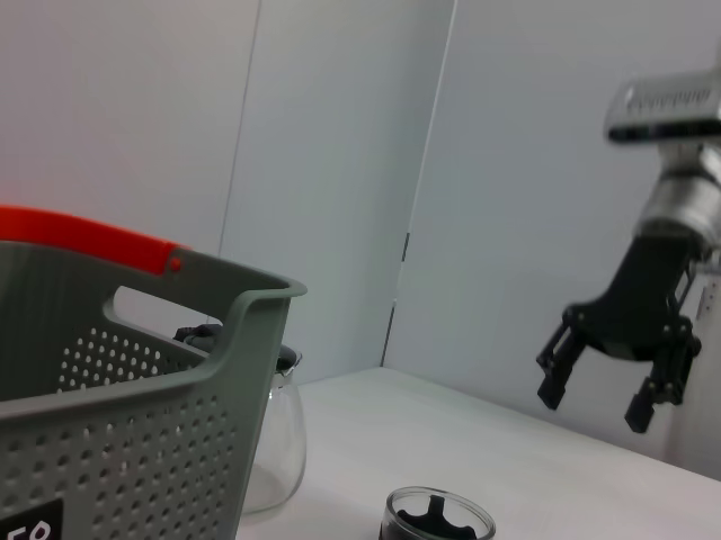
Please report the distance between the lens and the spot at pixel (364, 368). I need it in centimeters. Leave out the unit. 99.6
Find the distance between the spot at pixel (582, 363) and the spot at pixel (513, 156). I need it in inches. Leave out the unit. 11.5
